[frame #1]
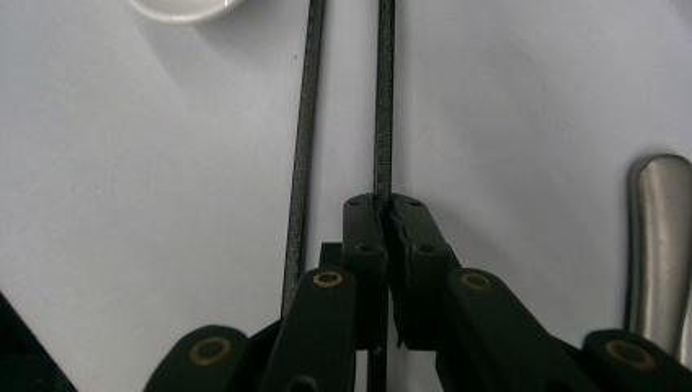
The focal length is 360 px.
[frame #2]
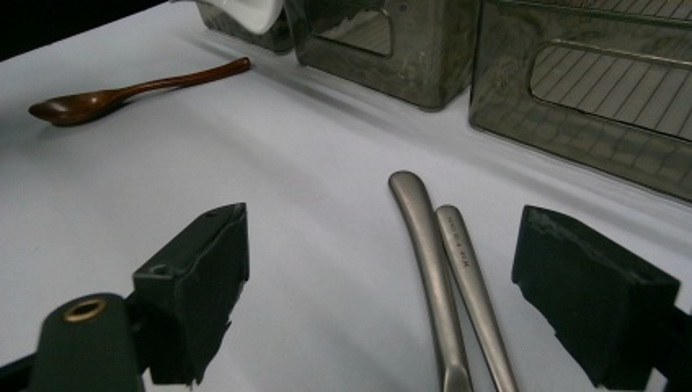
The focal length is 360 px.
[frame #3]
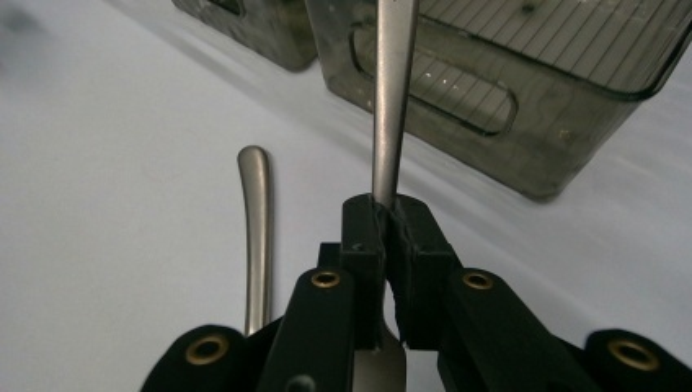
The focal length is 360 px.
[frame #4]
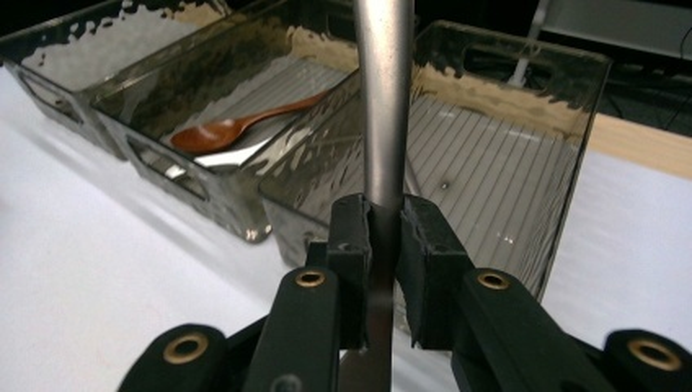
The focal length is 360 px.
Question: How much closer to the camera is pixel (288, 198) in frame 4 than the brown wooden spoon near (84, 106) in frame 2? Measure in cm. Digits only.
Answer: 4.3

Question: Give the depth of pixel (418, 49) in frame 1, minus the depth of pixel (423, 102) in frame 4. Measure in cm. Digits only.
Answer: -26.8

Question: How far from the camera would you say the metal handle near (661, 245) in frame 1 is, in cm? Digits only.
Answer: 10.5

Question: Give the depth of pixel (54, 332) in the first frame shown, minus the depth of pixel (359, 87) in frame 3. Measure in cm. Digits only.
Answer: -7.5

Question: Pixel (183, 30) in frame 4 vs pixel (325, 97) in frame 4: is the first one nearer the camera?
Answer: no

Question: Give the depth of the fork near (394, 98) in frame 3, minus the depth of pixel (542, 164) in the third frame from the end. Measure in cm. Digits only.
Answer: -10.6

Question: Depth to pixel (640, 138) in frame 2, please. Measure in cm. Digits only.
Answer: 15.9

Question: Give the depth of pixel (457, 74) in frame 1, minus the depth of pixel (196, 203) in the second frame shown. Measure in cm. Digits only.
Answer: -10.2

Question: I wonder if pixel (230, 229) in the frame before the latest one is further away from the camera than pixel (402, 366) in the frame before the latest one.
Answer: yes

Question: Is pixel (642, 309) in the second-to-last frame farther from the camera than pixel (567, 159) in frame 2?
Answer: no

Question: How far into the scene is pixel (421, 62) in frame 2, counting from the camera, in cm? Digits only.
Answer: 21.7

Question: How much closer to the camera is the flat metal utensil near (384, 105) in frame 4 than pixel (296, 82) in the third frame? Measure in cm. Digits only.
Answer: 15.2

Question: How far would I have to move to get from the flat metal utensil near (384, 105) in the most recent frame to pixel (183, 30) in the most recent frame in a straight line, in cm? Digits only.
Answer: 51.3

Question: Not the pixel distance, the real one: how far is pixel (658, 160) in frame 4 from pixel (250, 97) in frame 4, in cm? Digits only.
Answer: 41.7

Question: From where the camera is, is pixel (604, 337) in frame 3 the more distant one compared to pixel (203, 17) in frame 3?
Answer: no

